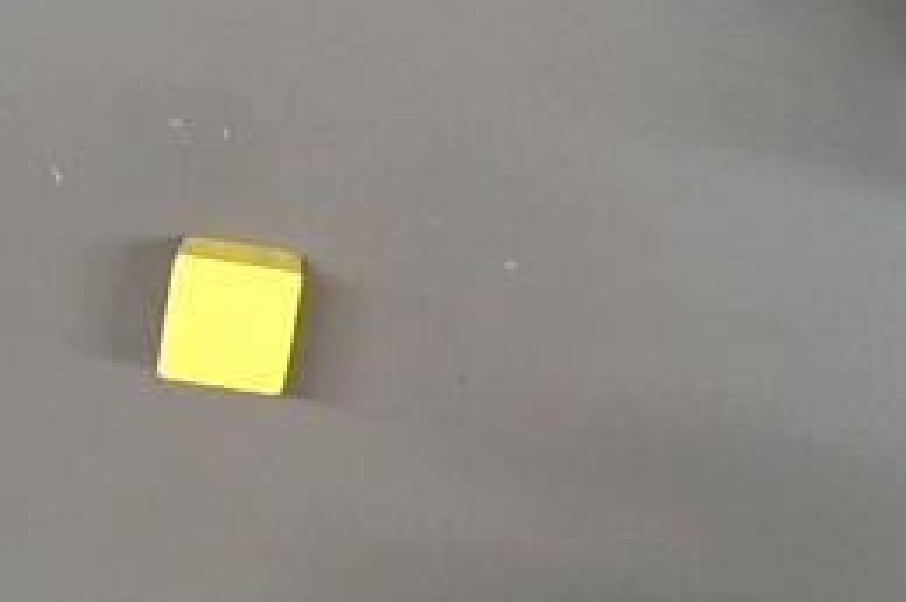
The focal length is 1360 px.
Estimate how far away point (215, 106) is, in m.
0.558
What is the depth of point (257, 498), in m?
0.582
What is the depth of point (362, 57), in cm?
55.5
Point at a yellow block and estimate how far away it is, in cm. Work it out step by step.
Position in the image: (236, 292)
Endpoints: (221, 385), (242, 246)
Span in the image = √((242 - 221)² + (385 - 246)²) = 141 px
Actual span ≈ 5.4 cm
Distance = focal length · actual span / span in the image = 1360 · 5.4 / 141 = 52.1 cm
